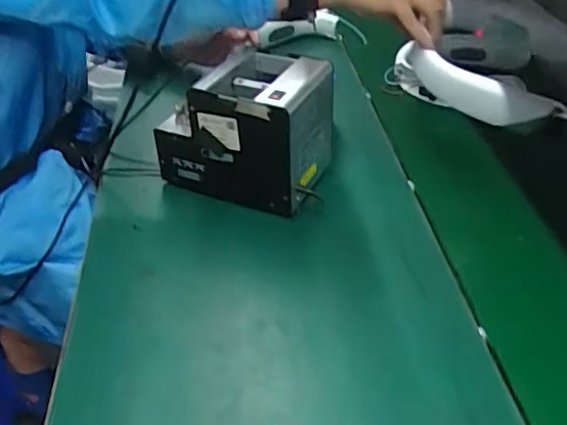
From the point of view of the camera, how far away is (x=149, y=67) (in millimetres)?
986

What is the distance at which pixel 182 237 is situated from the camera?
0.692m

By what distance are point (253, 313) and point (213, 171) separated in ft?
0.642

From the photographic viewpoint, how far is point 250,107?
0.632m

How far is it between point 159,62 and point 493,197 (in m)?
0.579

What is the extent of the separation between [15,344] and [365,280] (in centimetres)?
82.6

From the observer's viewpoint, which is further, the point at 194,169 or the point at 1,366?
the point at 1,366

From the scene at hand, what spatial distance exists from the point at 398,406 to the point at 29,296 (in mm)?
666

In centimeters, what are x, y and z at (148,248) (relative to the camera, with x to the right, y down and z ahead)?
(-15.1, 4.1, 67.5)

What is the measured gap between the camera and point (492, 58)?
3.326 feet

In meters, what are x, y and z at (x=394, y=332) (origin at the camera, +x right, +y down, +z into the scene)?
(0.106, 0.115, 0.576)

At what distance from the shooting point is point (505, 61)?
988 mm

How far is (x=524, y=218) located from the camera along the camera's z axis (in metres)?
0.721

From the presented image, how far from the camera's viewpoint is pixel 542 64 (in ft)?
3.128

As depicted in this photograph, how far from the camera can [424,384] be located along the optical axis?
51.9cm

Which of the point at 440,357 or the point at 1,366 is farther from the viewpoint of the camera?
the point at 1,366

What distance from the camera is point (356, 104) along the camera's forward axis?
933 mm

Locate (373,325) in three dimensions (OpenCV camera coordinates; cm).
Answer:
(8.7, 11.0, 58.6)

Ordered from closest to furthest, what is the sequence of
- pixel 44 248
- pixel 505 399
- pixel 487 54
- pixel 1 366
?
1. pixel 505 399
2. pixel 44 248
3. pixel 487 54
4. pixel 1 366

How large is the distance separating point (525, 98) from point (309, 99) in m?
0.256

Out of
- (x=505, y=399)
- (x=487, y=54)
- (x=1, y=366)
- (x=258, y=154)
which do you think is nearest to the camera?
(x=505, y=399)

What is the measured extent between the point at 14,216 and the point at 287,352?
0.556 meters

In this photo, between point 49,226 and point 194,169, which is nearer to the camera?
point 194,169
